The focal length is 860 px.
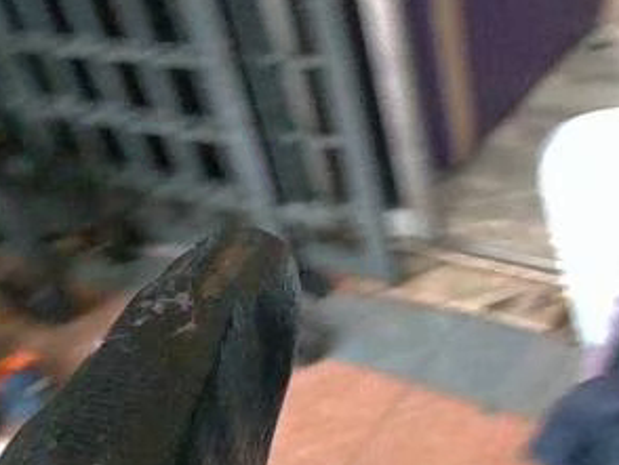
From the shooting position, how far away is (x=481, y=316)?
1.232 m

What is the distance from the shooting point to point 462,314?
1.246 m

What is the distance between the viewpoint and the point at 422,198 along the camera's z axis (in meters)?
1.361

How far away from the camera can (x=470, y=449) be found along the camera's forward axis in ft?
3.478

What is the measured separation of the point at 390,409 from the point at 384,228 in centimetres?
27.8

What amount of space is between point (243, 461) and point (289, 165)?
49.83 inches

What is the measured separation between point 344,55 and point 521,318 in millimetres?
447

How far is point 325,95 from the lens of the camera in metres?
1.225

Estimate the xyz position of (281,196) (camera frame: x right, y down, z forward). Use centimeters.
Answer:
(-4.0, -5.7, 135.9)

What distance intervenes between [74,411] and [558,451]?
279 mm

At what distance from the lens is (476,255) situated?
1.320 m

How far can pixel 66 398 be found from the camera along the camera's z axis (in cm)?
6.9

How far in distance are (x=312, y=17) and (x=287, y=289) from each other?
1.068 m

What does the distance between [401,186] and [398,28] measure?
25.8 cm

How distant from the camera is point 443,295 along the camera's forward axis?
1285mm

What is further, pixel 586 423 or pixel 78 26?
pixel 78 26

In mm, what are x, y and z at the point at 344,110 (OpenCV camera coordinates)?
(50, -169, 1180)

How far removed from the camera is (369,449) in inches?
43.43

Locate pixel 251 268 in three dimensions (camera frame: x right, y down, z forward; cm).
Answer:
(-0.5, 0.4, 8.7)
